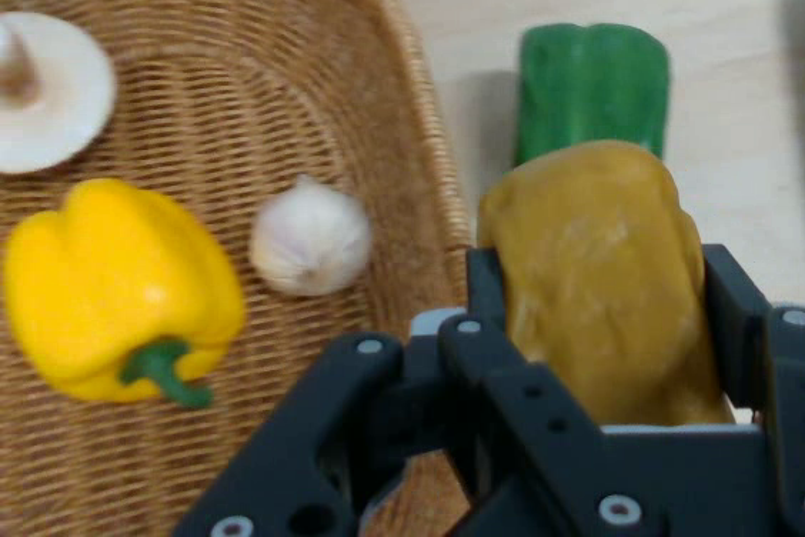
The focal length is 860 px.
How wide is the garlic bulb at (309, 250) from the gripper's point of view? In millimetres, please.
47mm
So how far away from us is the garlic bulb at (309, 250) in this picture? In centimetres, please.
33.7cm
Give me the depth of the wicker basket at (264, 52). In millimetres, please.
413mm
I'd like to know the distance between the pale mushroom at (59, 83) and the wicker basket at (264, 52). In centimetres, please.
9.0cm
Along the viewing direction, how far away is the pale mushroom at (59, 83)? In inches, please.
14.8in
